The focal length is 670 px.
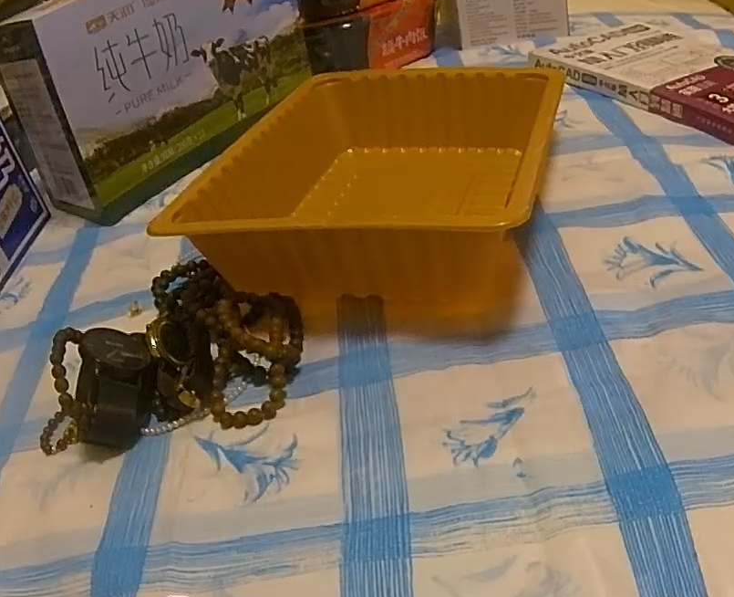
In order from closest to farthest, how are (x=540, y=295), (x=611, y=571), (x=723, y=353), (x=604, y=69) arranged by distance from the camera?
1. (x=611, y=571)
2. (x=723, y=353)
3. (x=540, y=295)
4. (x=604, y=69)

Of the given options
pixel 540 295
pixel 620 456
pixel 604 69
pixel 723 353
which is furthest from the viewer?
pixel 604 69

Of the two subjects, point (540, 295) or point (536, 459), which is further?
point (540, 295)

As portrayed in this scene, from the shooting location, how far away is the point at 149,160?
1.872ft

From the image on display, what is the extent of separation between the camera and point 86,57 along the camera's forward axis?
1.620ft

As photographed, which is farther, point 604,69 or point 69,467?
point 604,69

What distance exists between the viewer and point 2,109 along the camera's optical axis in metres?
0.601

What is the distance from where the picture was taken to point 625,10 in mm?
851

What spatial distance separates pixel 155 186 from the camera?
1.913ft

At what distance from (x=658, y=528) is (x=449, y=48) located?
2.141 ft

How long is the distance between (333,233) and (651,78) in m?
0.388

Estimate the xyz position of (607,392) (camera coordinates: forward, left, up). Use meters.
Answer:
(0.304, -0.113, -0.042)

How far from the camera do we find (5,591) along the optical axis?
276 millimetres

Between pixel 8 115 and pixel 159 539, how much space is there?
0.492 m

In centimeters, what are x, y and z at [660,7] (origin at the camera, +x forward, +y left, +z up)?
(86.3, -40.5, 44.2)

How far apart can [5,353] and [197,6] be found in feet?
1.092

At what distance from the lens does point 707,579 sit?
0.218 meters

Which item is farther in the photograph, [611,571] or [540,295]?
[540,295]

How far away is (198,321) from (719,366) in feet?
0.915

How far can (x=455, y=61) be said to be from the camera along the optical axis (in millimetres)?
728

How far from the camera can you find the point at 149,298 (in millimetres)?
452

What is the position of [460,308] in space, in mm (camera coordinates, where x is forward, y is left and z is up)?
(374, -51, -5)

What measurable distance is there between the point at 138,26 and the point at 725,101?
0.493 m
